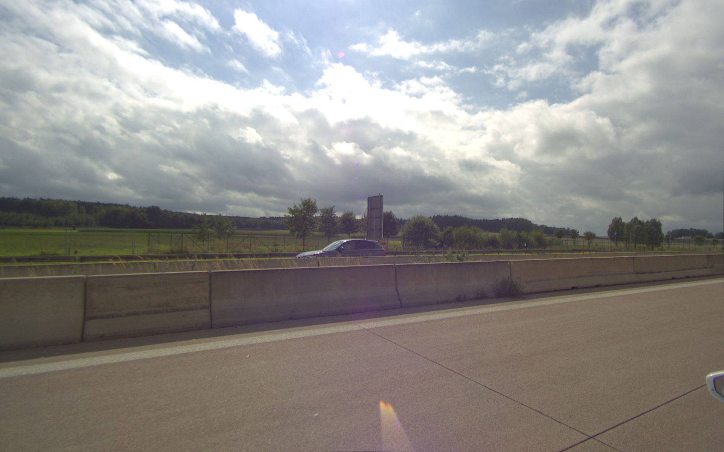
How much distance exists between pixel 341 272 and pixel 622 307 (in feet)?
18.3

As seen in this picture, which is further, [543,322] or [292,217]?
[292,217]

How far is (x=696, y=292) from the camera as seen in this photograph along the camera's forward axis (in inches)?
374

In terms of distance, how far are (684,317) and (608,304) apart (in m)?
1.29

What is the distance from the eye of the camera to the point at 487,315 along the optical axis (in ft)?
21.6

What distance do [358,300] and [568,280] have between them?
6.76 meters

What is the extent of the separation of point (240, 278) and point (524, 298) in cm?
602

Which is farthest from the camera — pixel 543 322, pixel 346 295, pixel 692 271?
pixel 692 271

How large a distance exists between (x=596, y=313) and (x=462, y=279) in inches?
104

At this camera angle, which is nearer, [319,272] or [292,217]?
[319,272]

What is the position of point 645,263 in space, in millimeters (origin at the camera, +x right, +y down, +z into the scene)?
(9753, 1161, 12899)

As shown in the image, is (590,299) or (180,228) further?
(180,228)

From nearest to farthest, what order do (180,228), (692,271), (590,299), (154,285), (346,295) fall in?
(154,285)
(346,295)
(590,299)
(692,271)
(180,228)

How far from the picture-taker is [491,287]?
28.7ft

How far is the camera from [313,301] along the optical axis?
21.3ft

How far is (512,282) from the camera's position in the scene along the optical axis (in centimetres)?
889

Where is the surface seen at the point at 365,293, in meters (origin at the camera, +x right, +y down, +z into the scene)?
(0.03, 1.19, 7.07)

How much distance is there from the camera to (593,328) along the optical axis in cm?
582

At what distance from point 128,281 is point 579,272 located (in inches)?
438

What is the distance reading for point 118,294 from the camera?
5157mm

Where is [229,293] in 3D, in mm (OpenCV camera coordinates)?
(-2165, 997, 5934)

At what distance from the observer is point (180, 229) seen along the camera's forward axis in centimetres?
3189

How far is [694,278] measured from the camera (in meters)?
12.6
